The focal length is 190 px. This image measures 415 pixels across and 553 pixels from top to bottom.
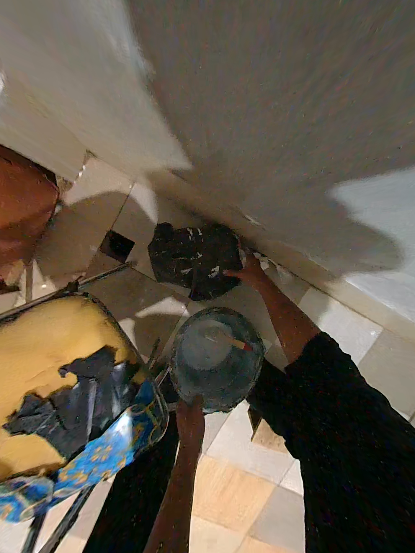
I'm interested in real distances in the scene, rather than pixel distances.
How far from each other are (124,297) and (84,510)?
29.92 inches

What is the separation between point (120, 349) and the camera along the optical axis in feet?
1.29

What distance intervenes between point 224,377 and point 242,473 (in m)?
0.90

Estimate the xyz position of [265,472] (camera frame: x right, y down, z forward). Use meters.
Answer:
(0.310, 1.046, 1.013)

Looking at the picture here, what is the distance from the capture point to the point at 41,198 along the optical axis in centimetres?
62.4

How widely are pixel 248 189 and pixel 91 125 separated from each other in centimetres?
54.8

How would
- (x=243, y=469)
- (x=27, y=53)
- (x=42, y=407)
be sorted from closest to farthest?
(x=42, y=407) → (x=27, y=53) → (x=243, y=469)

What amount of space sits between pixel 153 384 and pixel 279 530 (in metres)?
1.38

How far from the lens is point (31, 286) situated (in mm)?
738

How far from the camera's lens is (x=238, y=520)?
36.52 inches

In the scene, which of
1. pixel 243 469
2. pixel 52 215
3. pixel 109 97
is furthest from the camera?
pixel 243 469

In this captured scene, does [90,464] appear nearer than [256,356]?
Yes

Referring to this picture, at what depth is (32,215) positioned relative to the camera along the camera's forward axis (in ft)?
2.03

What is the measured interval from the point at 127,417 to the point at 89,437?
0.08 m

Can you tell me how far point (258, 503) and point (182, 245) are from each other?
1.35 meters

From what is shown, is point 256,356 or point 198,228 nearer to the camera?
point 256,356

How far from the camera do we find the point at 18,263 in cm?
67.5

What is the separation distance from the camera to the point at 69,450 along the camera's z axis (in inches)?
14.61

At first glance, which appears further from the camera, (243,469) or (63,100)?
(243,469)

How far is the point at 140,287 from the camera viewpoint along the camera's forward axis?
2.582ft

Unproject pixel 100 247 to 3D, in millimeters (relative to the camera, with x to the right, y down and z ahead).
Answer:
(-410, -112, 730)

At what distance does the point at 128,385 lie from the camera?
1.286ft

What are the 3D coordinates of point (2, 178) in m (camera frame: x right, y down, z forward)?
(-0.560, -0.268, 0.519)
